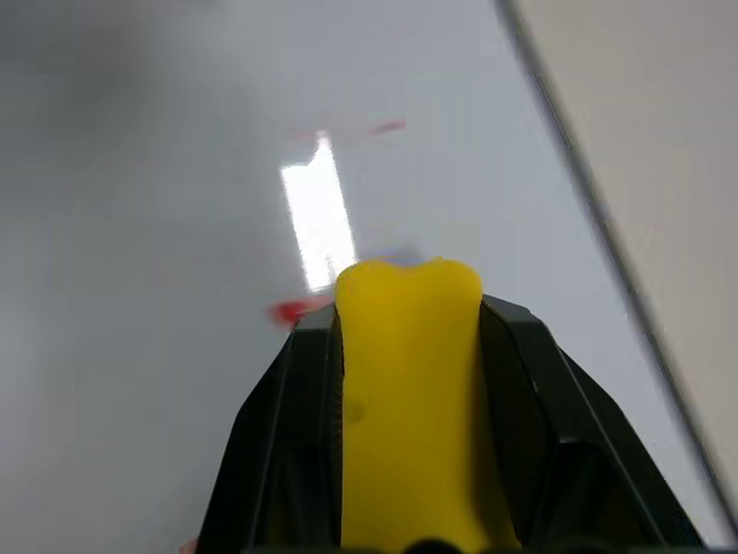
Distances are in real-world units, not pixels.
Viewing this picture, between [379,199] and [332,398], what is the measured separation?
0.254 feet

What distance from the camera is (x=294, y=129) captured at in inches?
5.23

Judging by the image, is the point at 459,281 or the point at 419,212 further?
the point at 419,212

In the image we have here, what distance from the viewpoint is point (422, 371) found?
8.4 centimetres

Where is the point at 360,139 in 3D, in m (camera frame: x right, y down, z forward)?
(-0.001, -0.041, 0.136)

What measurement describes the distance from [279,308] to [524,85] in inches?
4.16

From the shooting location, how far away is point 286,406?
2.58 inches

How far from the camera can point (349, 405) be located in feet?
0.27

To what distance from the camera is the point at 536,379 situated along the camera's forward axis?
0.219ft

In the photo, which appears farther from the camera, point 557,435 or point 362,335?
point 362,335

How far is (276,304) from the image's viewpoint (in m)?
0.12

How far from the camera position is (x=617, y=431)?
63 mm

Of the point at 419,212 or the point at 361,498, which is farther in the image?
the point at 419,212

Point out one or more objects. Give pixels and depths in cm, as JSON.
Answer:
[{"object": "eraser", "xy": [409, 382], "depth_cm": 8.3}]

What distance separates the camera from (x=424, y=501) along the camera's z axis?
0.07 metres

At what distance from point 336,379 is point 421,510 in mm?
25

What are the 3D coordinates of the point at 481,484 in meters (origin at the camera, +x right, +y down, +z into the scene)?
(0.020, 0.034, 0.075)

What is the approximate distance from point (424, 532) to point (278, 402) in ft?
0.10
